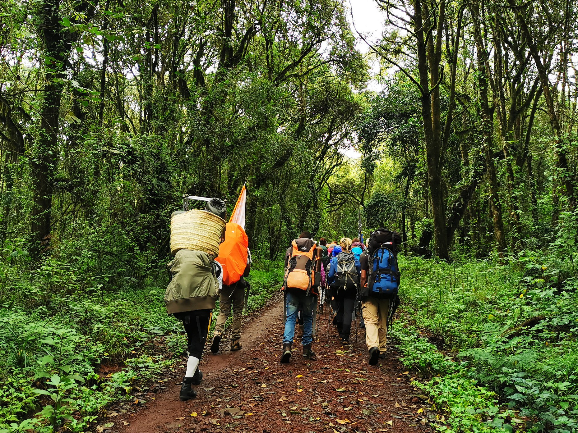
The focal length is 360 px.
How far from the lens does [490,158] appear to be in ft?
39.0

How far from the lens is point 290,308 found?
6.33 metres

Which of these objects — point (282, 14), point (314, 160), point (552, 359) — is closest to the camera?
point (552, 359)

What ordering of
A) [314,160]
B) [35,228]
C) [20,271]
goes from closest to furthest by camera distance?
[20,271]
[35,228]
[314,160]

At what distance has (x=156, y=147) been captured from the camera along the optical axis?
9627mm

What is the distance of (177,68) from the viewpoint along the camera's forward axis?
40.3 feet

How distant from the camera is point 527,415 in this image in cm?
372

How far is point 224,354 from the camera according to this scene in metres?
6.63

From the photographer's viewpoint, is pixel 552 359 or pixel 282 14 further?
pixel 282 14

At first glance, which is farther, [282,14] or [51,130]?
[282,14]

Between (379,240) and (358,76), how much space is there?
59.7 feet

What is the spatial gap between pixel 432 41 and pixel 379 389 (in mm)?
12151

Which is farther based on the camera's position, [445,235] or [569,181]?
[445,235]

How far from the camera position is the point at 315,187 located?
24751 mm

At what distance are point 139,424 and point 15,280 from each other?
3.92m

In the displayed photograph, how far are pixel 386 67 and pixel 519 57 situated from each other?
26.0ft

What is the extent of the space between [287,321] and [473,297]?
432cm

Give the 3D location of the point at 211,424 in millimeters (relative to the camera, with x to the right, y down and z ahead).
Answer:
(-838, 2254, 3916)

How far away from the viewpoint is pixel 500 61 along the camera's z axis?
12011mm

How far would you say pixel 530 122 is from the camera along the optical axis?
14326mm

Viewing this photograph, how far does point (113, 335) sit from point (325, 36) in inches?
675

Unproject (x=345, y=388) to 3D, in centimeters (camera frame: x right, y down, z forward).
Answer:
(78, 239, 502)

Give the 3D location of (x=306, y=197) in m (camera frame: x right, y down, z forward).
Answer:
(1.07, -1.16, 21.77)
